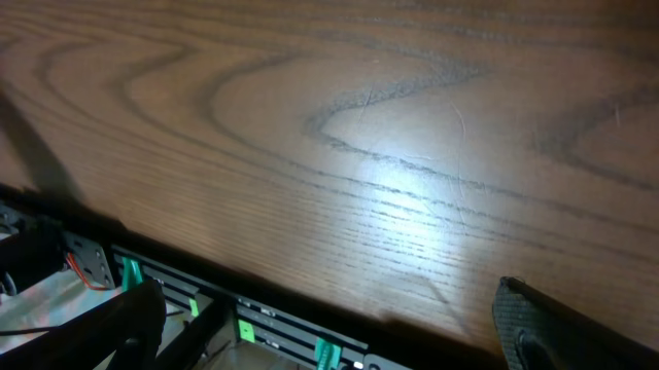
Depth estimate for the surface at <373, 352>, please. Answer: 10.0 inches.
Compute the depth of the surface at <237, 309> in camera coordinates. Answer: 12.4 inches.
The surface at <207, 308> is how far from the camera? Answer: 12.4 inches.
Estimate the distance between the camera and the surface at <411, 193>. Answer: 8.5 inches.
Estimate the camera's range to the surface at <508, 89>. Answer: 6.7 inches.
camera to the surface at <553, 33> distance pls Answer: 6.1 inches.
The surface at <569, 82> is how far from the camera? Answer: 6.3 inches.
